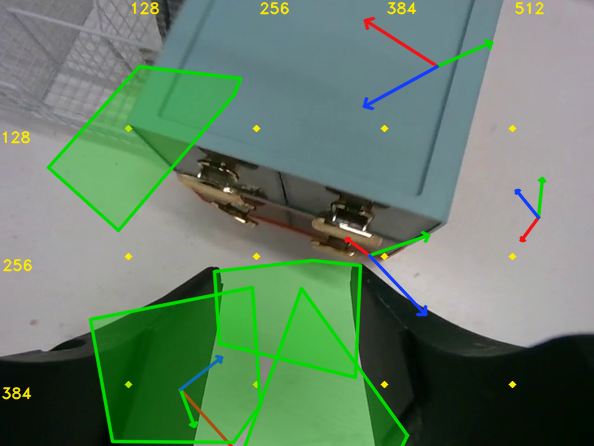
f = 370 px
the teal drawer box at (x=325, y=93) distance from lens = 18.1 cm
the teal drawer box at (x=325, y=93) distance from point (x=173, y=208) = 19.5 cm
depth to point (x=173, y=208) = 32.3 cm
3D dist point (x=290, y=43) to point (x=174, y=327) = 15.5 cm
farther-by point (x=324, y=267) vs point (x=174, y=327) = 21.4 cm
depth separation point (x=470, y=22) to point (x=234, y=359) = 11.0 cm
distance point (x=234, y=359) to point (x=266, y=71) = 21.8 cm
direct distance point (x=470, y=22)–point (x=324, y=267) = 19.6 cm
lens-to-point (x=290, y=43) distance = 18.8 cm
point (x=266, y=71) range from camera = 18.4 cm
